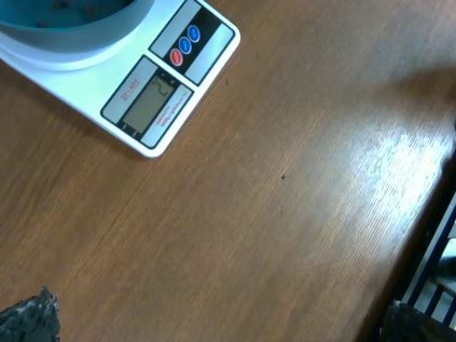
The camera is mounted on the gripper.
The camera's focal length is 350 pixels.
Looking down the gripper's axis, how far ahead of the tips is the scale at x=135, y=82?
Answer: 250 millimeters.
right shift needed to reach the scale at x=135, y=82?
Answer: No.
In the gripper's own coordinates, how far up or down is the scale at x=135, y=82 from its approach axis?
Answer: 25 millimeters up.
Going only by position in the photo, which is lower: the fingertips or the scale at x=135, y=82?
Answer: The fingertips.
